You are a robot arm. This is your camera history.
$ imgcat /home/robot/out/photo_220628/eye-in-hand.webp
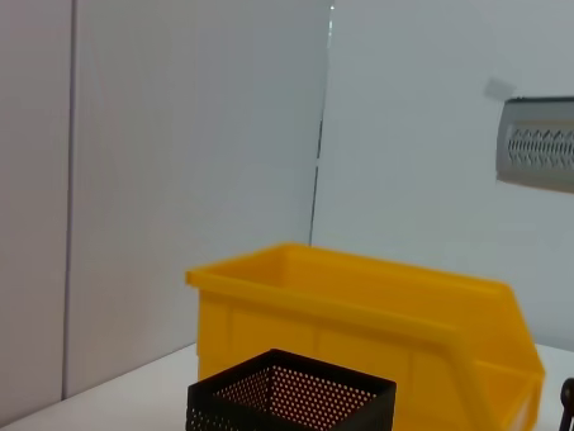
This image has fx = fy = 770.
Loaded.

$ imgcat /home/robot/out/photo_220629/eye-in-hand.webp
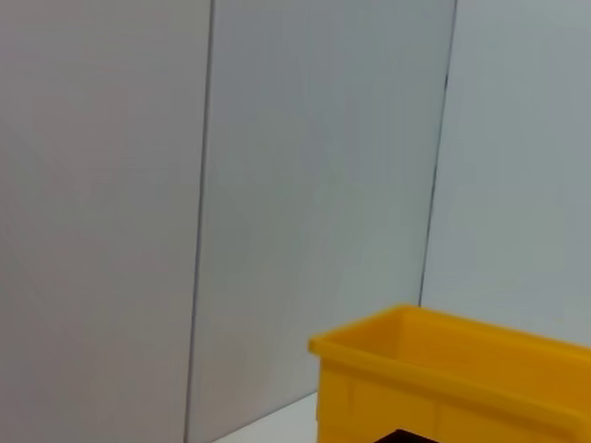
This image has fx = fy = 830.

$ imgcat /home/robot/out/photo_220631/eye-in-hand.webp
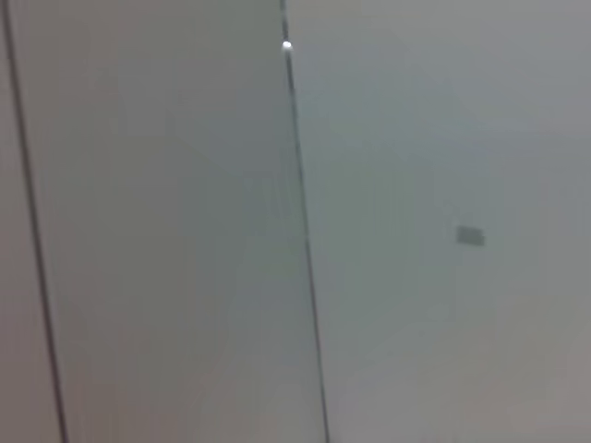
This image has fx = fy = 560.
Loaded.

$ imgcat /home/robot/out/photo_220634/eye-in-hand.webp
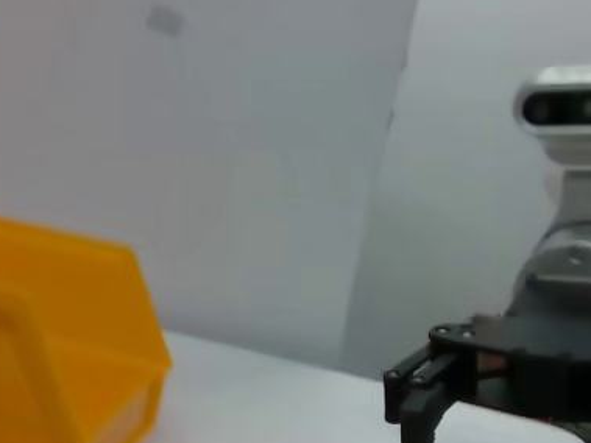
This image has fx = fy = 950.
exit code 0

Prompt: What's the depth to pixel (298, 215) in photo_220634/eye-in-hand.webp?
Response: 0.822 meters.

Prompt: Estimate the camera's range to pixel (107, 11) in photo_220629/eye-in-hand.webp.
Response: 0.509 meters.

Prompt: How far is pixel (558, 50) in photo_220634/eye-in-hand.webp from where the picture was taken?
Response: 2.448 meters.

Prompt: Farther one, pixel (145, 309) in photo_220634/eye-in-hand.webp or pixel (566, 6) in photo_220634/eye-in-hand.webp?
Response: Pixel (566, 6) in photo_220634/eye-in-hand.webp.

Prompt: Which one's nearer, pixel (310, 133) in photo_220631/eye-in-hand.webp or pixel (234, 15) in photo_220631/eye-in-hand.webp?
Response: Pixel (234, 15) in photo_220631/eye-in-hand.webp.

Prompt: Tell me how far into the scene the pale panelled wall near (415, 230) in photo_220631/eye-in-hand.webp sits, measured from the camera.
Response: 0.675 meters.

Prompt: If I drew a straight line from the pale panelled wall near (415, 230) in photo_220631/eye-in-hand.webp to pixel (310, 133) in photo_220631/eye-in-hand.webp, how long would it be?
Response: 0.178 meters.

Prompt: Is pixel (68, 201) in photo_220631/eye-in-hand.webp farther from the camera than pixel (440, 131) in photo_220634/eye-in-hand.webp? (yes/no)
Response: No.

